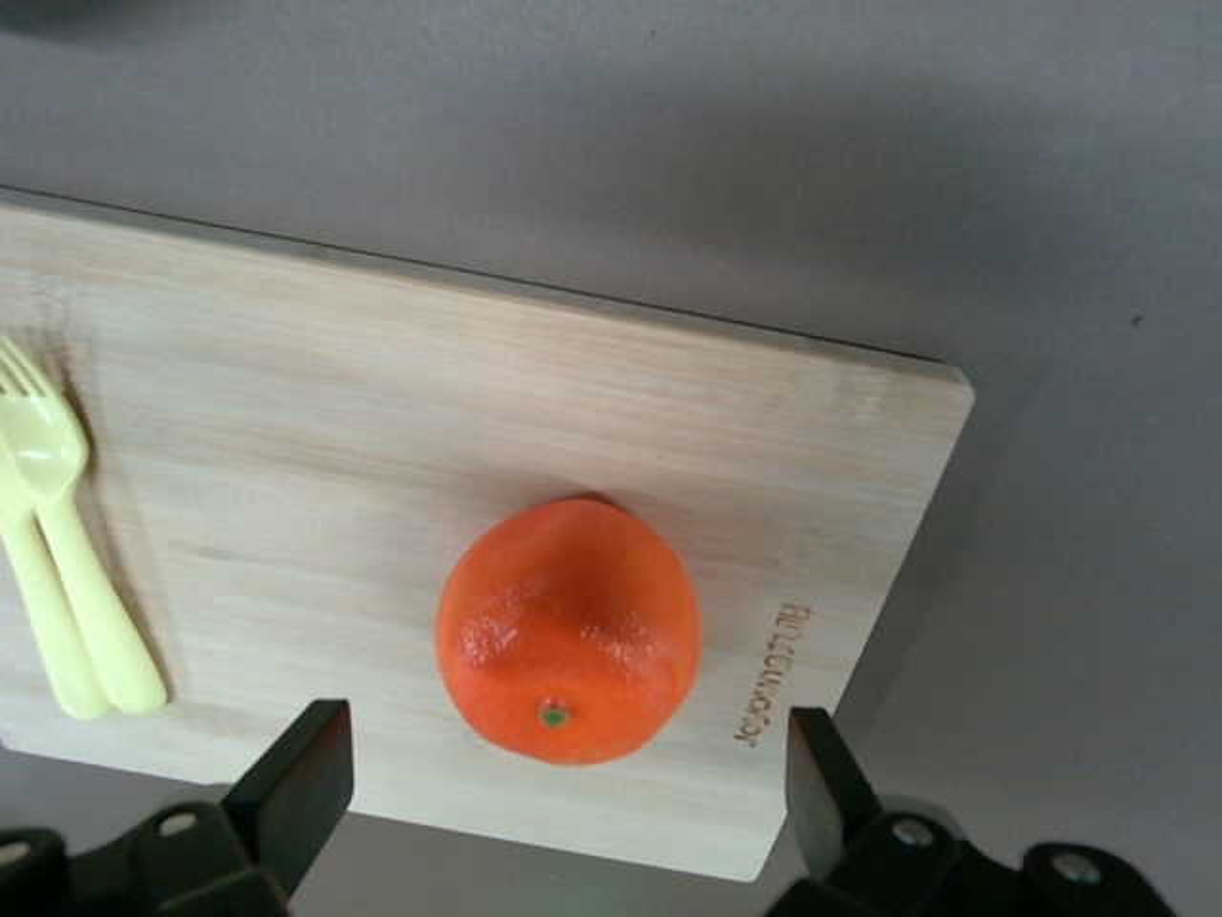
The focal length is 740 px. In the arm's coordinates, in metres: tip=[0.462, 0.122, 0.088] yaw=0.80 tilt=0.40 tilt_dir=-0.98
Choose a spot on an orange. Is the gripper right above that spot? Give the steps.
Orange: at (568, 631)
Going straight down, the gripper lands at: (584, 664)
Gap right in the image ≈ -0.004 m
Gap up in the image ≈ 0.009 m
Image right, in the arm's axes = (cos(yaw), sin(yaw)) = (cos(0.80), sin(0.80)) = (0.697, 0.717)
Image up, in the arm's axes = (-sin(yaw), cos(yaw)) = (-0.717, 0.697)
Move = gap right × image right + gap up × image up = -0.004 × (0.697, 0.717) + 0.009 × (-0.717, 0.697) = (-0.009, 0.003) m
New position = tip + move = (0.462, 0.122) + (-0.009, 0.003) = (0.453, 0.125) m
Length of the move = √((-0.009)² + 0.003²) = 0.009 m
Lined up (within 0.02 m)? 0.009 < 0.02, so yes
